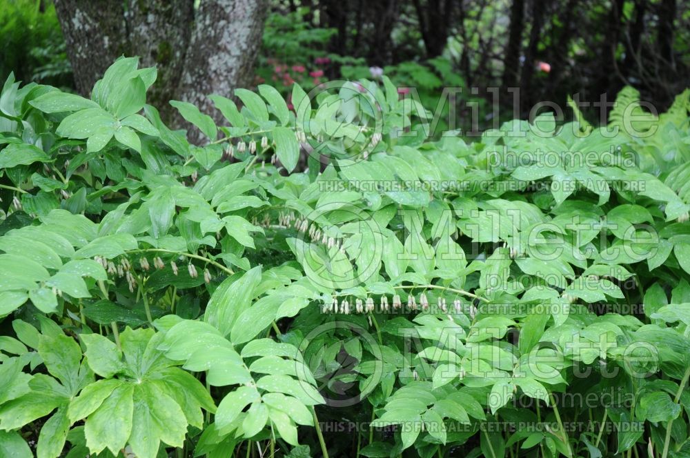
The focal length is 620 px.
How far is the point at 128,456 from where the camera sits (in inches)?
61.2

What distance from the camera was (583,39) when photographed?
7.38 meters

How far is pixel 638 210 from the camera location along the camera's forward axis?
2.03 metres

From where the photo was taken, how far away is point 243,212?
68.7 inches

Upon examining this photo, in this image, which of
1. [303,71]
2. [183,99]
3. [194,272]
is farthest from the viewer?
[303,71]

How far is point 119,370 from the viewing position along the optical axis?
4.40ft

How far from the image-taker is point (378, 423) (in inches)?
58.3

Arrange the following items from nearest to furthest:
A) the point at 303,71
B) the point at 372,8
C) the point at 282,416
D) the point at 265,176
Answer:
the point at 282,416
the point at 265,176
the point at 303,71
the point at 372,8

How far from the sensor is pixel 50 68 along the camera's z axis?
15.8 feet

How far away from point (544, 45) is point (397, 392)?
6970 mm

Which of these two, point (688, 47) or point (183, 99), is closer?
point (183, 99)

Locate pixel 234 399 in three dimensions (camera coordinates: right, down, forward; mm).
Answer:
(-224, 345, 1249)

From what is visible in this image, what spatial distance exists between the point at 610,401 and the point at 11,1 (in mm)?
5560

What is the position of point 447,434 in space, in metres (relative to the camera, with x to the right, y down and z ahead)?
(0.28, 0.56, 1.69)

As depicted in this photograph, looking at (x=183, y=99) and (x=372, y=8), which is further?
(x=372, y=8)

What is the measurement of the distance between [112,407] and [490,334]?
35.8 inches

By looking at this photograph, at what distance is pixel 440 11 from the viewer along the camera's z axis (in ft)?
26.0

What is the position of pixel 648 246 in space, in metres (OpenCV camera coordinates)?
(0.95, 0.06, 1.95)

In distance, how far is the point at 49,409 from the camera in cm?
138

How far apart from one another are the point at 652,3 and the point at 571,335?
20.7ft

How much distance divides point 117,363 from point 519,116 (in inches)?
267

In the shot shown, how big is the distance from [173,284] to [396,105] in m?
1.17
